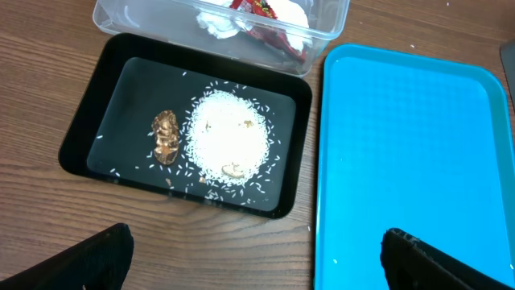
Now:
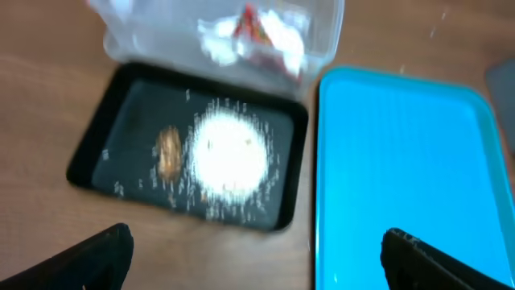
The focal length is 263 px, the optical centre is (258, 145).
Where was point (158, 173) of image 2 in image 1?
[155, 155]
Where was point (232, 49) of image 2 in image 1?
[231, 20]
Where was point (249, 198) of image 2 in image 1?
[249, 180]
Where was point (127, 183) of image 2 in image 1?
[123, 165]
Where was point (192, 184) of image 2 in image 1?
[190, 166]
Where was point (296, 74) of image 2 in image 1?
[300, 49]
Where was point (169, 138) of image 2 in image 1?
[165, 119]
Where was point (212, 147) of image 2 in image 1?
[210, 129]
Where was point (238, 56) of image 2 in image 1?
[237, 28]
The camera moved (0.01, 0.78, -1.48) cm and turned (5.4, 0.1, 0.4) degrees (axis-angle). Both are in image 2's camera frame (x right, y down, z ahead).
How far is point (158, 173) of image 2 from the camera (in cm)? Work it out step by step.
Match in image 1: (155, 155)
Lens distortion: small
With the camera's turn undone = (155, 155) rotated by (-5.4, -0.1, -0.4) degrees = (154, 181)
Shift in y = 181 - 173 = 8 px, too small to triangulate
Depth ~ 33.9 cm
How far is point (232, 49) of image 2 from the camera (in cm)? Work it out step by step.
Match in image 1: (231, 20)
Lens distortion: small
With the camera's turn undone = (231, 20) rotated by (-5.4, -0.1, -0.4) degrees = (231, 49)
Shift in x = 231 - 232 = -1 px, too small to triangulate
Depth ~ 33.7 cm
